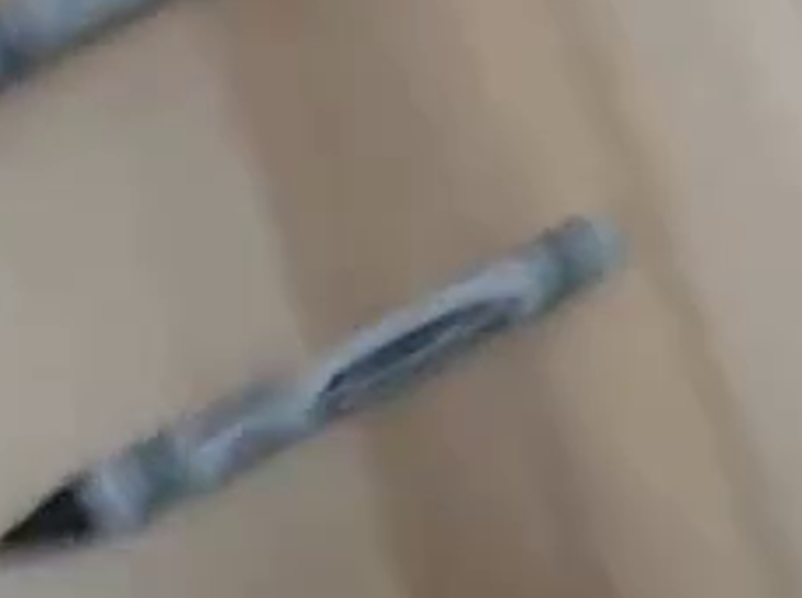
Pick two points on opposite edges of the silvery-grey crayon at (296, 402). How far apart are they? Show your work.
Physical span ≈ 9.5 cm
Edge pixels: (2, 554), (619, 237)
Span in the image = √((619 − 2)² + (554 − 237)²) = 694 px
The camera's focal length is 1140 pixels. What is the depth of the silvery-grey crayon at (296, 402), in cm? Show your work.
Distance = focal length × physical span ÷ span in the image = 1140 × 9.5 ÷ 694 = 15.6 cm
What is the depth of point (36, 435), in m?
0.15
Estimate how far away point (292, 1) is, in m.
0.16
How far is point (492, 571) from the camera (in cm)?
15.4
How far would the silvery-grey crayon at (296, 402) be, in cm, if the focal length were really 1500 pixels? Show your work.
Distance = focal length × physical span ÷ span in the image = 1500 × 9.5 ÷ 694 = 20.5 cm
